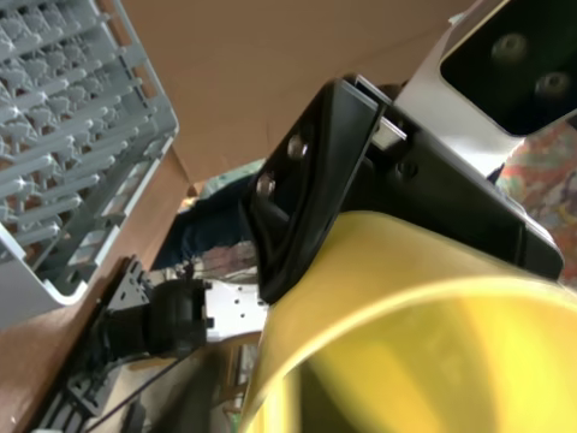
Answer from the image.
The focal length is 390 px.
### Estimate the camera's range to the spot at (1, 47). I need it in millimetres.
around 391 mm

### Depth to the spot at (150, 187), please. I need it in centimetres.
around 75.8 cm

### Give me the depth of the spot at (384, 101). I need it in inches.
around 5.3 in

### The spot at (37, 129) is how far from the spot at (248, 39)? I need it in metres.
around 0.490 m

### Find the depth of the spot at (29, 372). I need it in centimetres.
around 38.1 cm

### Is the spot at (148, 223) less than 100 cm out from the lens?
yes

